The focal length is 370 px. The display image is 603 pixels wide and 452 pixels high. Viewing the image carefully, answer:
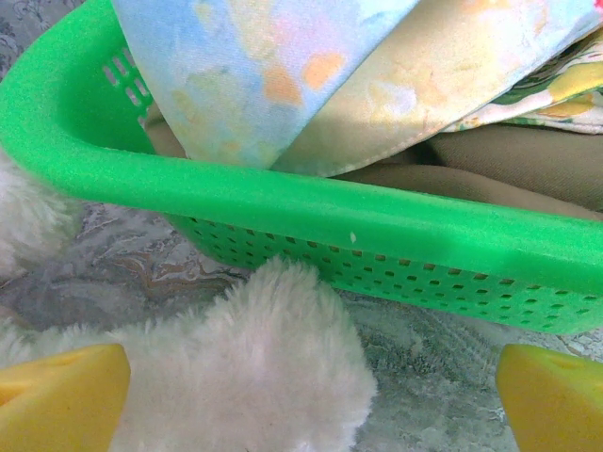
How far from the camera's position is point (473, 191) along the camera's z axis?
0.101 metres

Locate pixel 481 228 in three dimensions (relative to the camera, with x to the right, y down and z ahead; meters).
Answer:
(0.034, 0.000, 0.071)

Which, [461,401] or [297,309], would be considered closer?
[297,309]

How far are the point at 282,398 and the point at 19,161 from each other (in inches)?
3.71

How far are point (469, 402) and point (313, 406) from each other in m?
0.074

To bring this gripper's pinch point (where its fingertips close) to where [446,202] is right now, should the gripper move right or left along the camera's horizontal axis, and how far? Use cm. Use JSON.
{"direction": "right", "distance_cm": 2.7}

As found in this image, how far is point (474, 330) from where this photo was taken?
15.2cm

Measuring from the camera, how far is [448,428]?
0.131 meters

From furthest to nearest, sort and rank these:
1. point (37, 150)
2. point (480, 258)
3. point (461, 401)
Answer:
1. point (461, 401)
2. point (37, 150)
3. point (480, 258)

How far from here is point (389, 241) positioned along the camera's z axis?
2.94 inches

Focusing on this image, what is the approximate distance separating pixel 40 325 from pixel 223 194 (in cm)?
15.0

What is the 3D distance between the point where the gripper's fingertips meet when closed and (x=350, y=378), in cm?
1.3

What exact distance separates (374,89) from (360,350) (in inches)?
2.94

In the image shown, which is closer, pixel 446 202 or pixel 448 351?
pixel 446 202

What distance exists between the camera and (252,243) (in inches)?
5.11

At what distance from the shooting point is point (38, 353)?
10.3cm

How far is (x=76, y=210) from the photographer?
12.8cm

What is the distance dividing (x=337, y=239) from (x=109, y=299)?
0.145m

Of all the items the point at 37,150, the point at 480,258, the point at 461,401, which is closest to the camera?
the point at 480,258

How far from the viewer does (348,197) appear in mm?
76

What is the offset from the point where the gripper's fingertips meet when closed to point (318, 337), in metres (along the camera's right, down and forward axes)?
(0.002, -0.005, 0.008)

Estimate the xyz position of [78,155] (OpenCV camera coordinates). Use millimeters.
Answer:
(-58, -18, 93)

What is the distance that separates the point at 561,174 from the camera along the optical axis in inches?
3.95

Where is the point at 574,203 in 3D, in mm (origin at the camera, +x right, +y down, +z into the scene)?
(71, -6, 97)

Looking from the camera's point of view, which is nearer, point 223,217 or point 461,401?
point 223,217

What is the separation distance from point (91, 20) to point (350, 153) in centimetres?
12.1

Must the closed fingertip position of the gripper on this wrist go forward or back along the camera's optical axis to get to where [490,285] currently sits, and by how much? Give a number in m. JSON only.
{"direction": "forward", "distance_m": 0.018}
